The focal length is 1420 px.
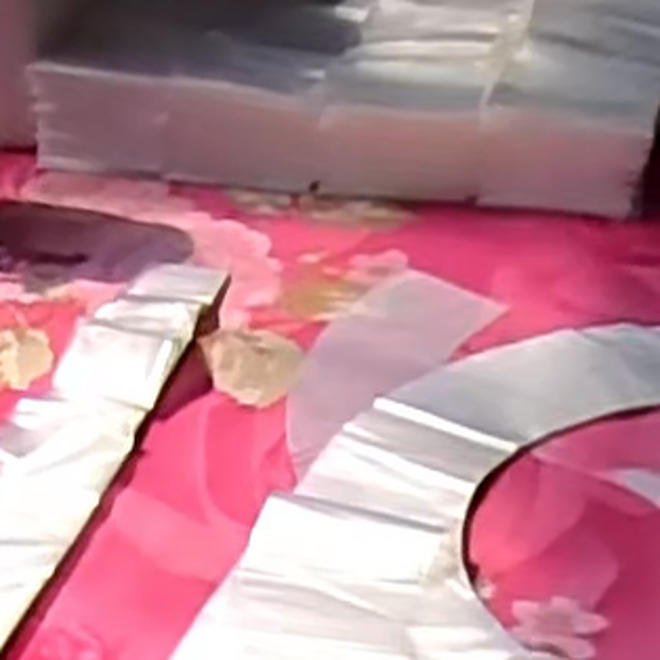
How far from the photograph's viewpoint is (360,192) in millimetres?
777

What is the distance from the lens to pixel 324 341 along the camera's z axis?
656mm

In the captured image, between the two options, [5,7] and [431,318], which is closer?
[431,318]

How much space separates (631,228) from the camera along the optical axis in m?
0.73

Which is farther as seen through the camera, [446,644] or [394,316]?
[394,316]

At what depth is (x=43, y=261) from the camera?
2.382ft

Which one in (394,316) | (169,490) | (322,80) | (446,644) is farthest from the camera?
(322,80)

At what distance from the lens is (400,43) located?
787 millimetres

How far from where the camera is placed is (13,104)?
800mm

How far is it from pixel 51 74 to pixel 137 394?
24.1 centimetres

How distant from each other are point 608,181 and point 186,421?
0.26m

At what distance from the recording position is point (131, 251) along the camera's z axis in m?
0.74

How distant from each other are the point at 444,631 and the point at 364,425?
0.395 ft

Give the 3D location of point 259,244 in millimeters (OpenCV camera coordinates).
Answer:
(-37, -44, 737)

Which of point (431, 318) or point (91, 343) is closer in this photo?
point (91, 343)

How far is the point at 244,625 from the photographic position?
49.8cm

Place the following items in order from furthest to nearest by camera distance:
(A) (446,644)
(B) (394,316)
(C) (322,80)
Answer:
(C) (322,80) > (B) (394,316) > (A) (446,644)

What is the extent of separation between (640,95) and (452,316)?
0.17 metres

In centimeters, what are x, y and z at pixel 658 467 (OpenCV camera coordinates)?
(13.0, 5.4, 57.9)

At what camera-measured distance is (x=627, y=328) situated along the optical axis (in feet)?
2.13

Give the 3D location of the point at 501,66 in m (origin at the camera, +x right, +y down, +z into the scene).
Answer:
(0.092, -0.141, 0.766)

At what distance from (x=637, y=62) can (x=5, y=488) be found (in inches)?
16.08

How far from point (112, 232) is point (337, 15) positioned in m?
0.20
